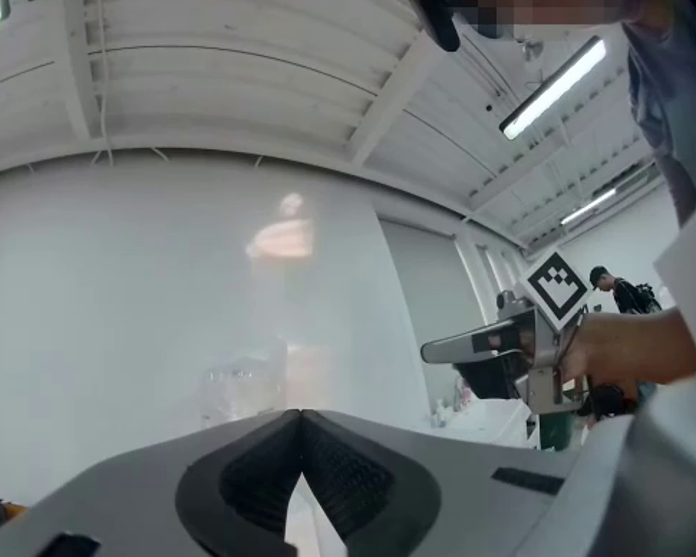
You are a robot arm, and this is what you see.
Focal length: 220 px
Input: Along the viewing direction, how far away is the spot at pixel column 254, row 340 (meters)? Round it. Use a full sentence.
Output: The spot at pixel column 254, row 340 has a depth from the camera of 0.95 m.
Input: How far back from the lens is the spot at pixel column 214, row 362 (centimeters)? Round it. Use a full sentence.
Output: The spot at pixel column 214, row 362 has a depth from the camera of 81 cm.
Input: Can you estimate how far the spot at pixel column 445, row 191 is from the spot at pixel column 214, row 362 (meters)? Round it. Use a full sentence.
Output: The distance of the spot at pixel column 214, row 362 from the spot at pixel column 445, row 191 is about 3.04 m.
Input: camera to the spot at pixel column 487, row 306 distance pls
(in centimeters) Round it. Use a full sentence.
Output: The spot at pixel column 487, row 306 is at a depth of 248 cm.
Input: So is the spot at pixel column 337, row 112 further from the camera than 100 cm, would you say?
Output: yes
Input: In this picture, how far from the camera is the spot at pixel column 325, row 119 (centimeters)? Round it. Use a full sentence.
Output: Measured from the camera, the spot at pixel column 325, row 119 is 161 cm away.
